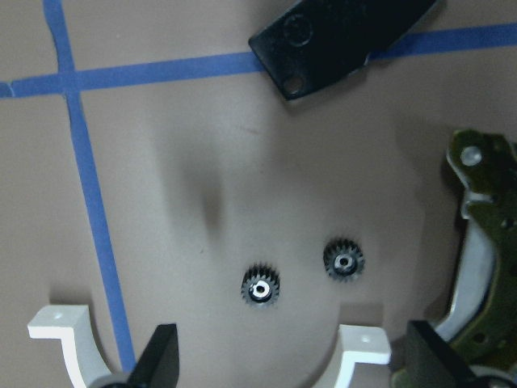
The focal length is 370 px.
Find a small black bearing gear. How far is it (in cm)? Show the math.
Location: (343, 259)
Endpoints: (343, 239), (343, 280)
Apparent size = 280 - 239 = 41 px
True size ≈ 2.3 cm
Distance = focal length * true size / apparent size = 370 * 2.3 / 41 = 20.8 cm
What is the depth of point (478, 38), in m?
0.173
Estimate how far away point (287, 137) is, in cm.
19.3
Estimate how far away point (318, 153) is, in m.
0.195
